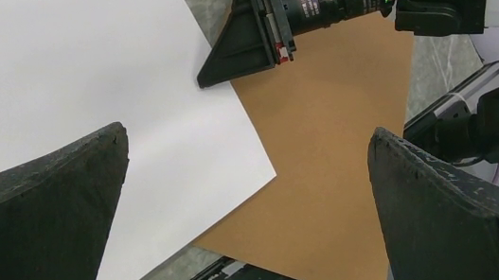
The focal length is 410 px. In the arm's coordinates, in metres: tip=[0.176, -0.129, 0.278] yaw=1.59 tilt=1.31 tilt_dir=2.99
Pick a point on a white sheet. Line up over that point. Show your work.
White sheet: pixel (35, 42)
Spot straight below the gripper: (98, 197)
Offset right in the image ≈ -0.076 m
Offset up in the image ≈ 0.132 m
Image right, in the arm's axes = (cos(yaw), sin(yaw)) = (cos(1.59), sin(1.59)) = (-0.019, 1.000)
Image up, in the arm's axes = (-sin(yaw), cos(yaw)) = (-1.000, -0.019)
Move = offset right × image right + offset up × image up = -0.076 × (-0.019, 1.000) + 0.132 × (-1.000, -0.019) = (-0.131, -0.079) m
Target = tip + move = (0.176, -0.129) + (-0.131, -0.079) = (0.045, -0.208) m
Distance to move = √((-0.131)² + (-0.079)²) = 0.153 m
Lined up before the move (within 0.02 m)? 0.153 ≥ 0.02, so no
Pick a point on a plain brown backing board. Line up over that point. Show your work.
Plain brown backing board: pixel (302, 231)
Spot straight below the gripper: (98, 197)
Offset right in the image ≈ 0.221 m
Offset up in the image ≈ -0.023 m
Image right, in the arm's axes = (cos(yaw), sin(yaw)) = (cos(1.59), sin(1.59)) = (-0.019, 1.000)
Image up, in the arm's axes = (-sin(yaw), cos(yaw)) = (-1.000, -0.019)
Move = offset right × image right + offset up × image up = 0.221 × (-0.019, 1.000) + (-0.023) × (-1.000, -0.019) = (0.019, 0.221) m
Target = tip + move = (0.176, -0.129) + (0.019, 0.221) = (0.195, 0.092) m
Distance to move = √(0.019² + 0.221²) = 0.222 m
Lined up before the move (within 0.02 m)? 0.222 ≥ 0.02, so no
